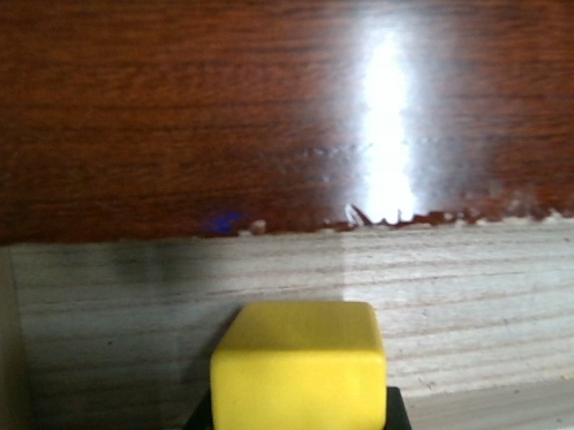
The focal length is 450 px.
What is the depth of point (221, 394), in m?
0.129
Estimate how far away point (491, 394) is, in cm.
20.6
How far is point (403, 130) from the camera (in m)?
0.105
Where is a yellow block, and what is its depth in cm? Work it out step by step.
Pixel: (296, 367)
Endpoints: (212, 404), (385, 404)
Span in pixels = 385 − 212 = 173 px
Actual span ≈ 5.0 cm
Depth = focal length × actual span ÷ span in pixels = 450 × 5.0 ÷ 173 = 13.0 cm
